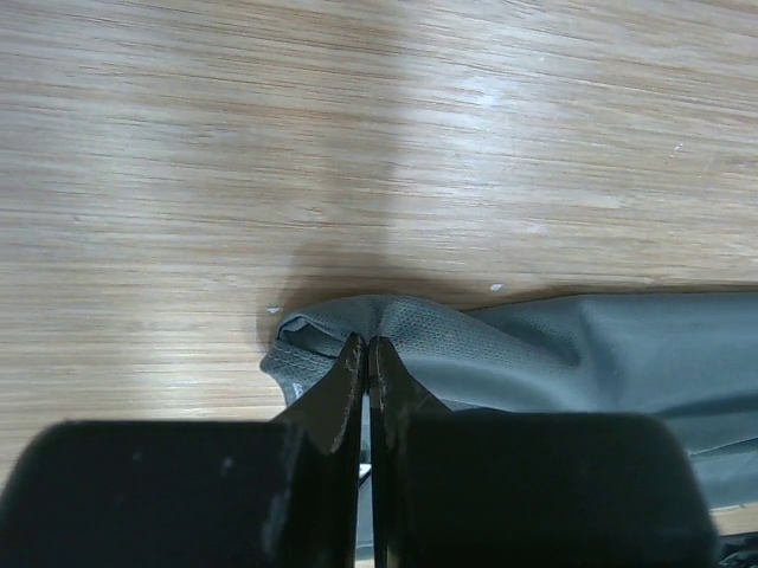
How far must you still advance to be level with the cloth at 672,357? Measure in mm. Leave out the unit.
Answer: 33
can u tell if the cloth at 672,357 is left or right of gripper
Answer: right
